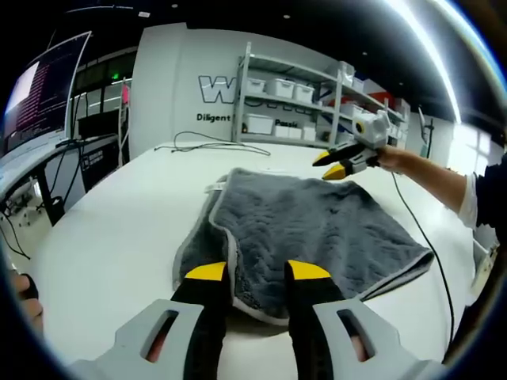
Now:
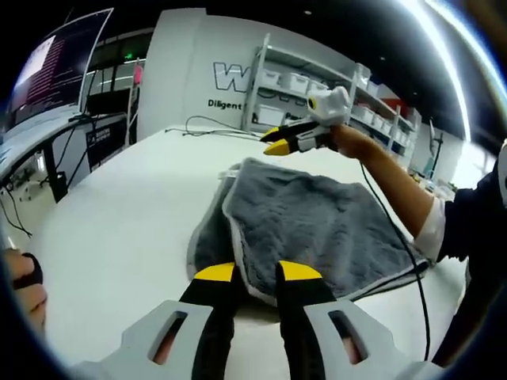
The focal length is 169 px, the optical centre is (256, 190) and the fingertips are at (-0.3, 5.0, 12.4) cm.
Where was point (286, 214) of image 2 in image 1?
[274, 223]
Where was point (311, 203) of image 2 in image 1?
[301, 208]
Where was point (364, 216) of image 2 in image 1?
[359, 215]
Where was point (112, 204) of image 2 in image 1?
[103, 226]
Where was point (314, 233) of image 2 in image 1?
[305, 240]
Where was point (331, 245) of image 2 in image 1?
[324, 251]
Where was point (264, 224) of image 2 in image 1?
[251, 235]
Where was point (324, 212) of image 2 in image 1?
[315, 216]
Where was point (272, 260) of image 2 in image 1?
[261, 271]
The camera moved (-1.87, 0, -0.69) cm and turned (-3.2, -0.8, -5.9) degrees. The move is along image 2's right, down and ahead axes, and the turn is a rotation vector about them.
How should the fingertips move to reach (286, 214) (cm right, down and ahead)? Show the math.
Match in image 1: (274, 223)
Lens distortion: small
Without the rotation = (274, 223) rotated by (3.2, 0.8, 5.9) degrees = (273, 215)
Parallax in x = 273 − 286 = -13 px
Pixels from centre = 273 − 256 = 17 px
Depth = (focal length × move right − pixels from centre × move ahead) / parallax = (169 × (-1.87) − 17 × (-0.69)) / (-13) = (-316.03 − (-11.73)) / (-13) = -304.3 / (-13) = 23.4 cm
Right of the camera = (x − centre x) × depth / focal length = (286 − 256) × 23.4 / 169 = 4.2 cm
Down from the camera = (y − centre y) × depth / focal length = (214 − 190) × 23.4 / 169 = 3.3 cm
From the fingertips = (right, down, depth) − fingertips = (4.2, 3.3, 23.4) − (-0.3, 5.0, 12.4) = (4.5, -1.7, 11.0) cm
Between the fingers? no
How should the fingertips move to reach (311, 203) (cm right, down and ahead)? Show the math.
Match in image 1: (301, 208)
Lens distortion: small
Without the rotation = (301, 208) rotated by (3.2, 0.8, 5.9) degrees = (302, 203)
Parallax in x = 302 − 311 = -9 px, too small to triangulate
Depth by eye ≈ 27.4 cm
Right of the camera ≈ 9.3 cm
Down from the camera ≈ 2.2 cm
From the fingertips = (right, down, depth) − fingertips = (9.3, 2.2, 27.4) − (-0.3, 5.0, 12.4) = (9.6, -2.8, 15.0) cm
Between the fingers? no
